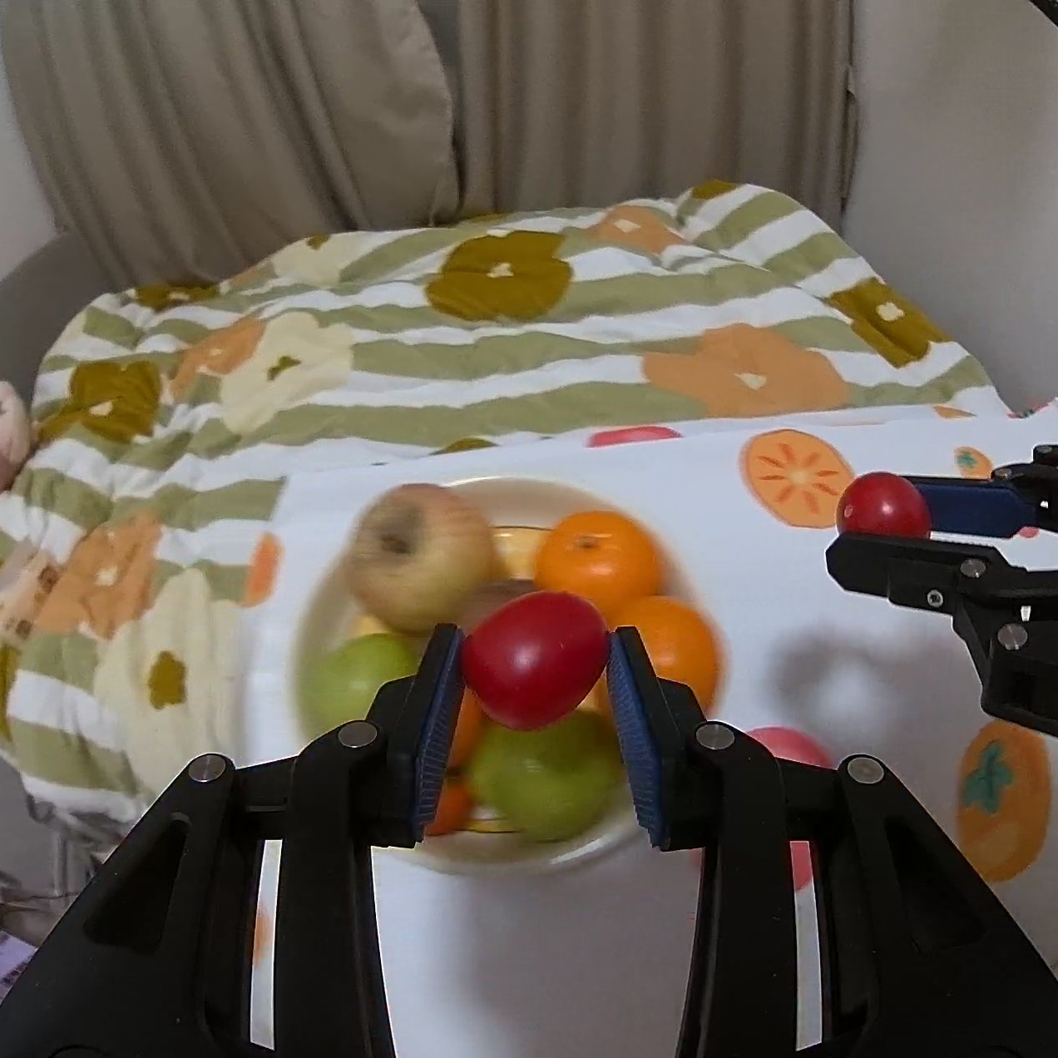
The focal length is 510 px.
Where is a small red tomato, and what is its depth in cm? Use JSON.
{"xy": [533, 659], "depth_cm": 10.5}
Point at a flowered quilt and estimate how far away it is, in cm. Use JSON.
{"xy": [104, 587], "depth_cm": 50.5}
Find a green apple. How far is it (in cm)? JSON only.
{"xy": [339, 689], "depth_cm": 18.8}
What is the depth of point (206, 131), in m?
0.762
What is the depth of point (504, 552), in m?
0.272
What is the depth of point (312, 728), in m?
0.197
